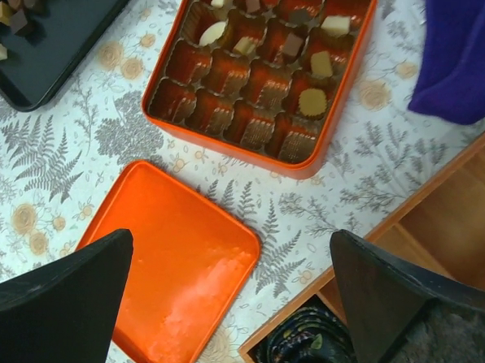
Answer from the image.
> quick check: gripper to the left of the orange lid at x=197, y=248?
No
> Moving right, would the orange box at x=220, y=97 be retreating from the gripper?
No
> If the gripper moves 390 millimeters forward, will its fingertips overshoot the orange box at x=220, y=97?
Yes
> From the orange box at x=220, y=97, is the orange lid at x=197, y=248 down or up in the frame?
Down
